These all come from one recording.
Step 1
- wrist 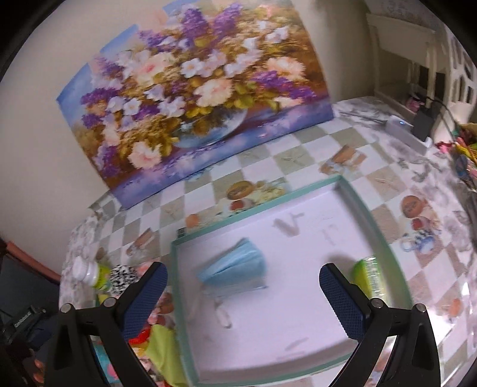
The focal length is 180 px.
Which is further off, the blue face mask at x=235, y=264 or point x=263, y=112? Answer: Point x=263, y=112.
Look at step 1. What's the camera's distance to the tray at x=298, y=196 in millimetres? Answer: About 263 millimeters.
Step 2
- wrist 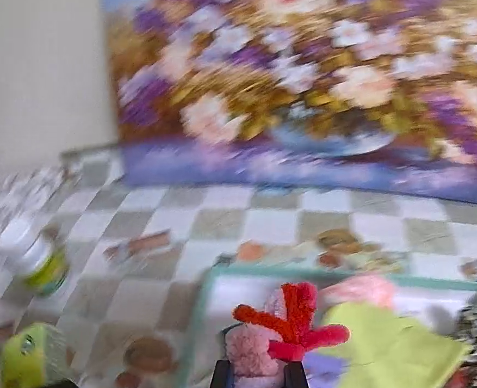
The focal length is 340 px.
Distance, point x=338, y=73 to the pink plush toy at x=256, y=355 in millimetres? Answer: About 379 millimeters.
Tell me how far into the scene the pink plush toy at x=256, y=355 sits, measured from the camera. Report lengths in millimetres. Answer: About 106 millimeters.
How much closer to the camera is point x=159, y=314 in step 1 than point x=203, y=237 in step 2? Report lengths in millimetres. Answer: 155 millimeters.
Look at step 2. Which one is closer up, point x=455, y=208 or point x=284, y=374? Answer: Point x=284, y=374.
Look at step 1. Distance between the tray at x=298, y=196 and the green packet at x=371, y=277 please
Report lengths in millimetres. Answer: About 156 millimeters.
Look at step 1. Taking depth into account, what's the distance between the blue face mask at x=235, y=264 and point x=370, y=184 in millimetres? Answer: About 250 millimeters.
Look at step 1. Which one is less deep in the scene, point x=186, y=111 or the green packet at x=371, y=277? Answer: The green packet at x=371, y=277.
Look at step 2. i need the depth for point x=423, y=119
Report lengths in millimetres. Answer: About 386 millimeters.
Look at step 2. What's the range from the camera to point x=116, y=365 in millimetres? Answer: About 279 millimeters.
